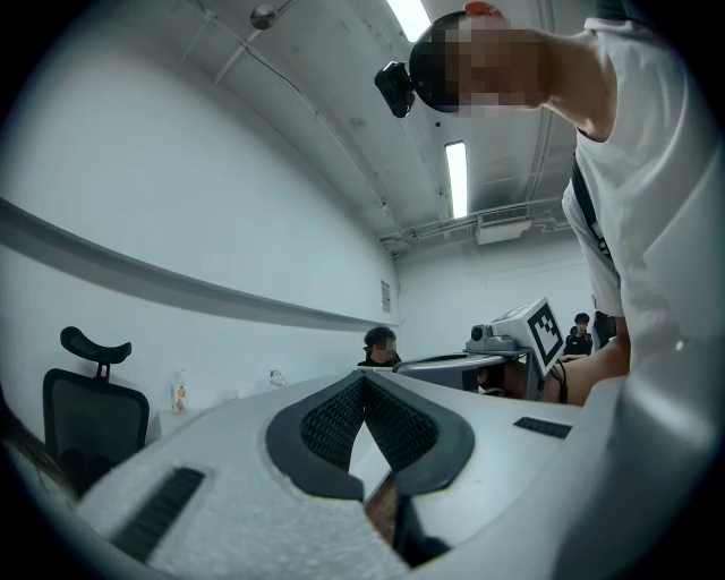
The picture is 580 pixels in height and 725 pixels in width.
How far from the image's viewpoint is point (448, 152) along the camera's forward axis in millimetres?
1259

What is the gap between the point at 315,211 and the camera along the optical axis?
1640 mm

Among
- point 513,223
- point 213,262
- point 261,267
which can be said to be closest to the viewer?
point 213,262

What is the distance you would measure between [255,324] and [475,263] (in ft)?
11.381

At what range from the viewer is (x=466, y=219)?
2582 millimetres

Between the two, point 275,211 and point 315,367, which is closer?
point 275,211

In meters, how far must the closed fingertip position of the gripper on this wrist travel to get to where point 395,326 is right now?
3.185

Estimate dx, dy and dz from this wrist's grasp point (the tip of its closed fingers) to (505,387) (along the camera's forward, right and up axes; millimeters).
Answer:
(15, 133, -42)

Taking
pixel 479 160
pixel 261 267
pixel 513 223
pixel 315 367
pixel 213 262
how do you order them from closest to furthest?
pixel 213 262 < pixel 261 267 < pixel 315 367 < pixel 479 160 < pixel 513 223

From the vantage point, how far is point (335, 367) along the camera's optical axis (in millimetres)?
1747

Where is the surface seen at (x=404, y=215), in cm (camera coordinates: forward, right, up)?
(275.9, 74.8, 126.6)

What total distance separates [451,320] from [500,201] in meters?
2.265

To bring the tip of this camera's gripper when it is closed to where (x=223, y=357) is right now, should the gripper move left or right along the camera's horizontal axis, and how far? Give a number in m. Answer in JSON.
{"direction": "left", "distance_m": 0.855}

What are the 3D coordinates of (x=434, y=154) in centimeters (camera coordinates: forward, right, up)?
(171.1, 90.4, 167.1)

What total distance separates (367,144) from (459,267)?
258.0 centimetres

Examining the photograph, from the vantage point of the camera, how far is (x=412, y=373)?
141 mm

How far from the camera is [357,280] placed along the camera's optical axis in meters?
2.146

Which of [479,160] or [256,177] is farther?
[479,160]

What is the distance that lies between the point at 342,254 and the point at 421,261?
6.738 feet

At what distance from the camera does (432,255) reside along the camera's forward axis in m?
3.310

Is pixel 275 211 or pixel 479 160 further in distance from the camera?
pixel 479 160

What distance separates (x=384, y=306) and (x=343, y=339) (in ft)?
3.477

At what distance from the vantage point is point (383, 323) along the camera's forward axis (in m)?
2.665

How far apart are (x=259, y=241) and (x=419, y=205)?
7.929 feet

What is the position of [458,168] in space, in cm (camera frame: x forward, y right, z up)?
(139.7, 98.3, 123.4)

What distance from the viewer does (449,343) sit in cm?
277.8

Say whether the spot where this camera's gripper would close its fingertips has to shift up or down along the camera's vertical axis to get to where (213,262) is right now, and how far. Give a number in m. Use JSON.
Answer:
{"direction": "up", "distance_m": 0.207}
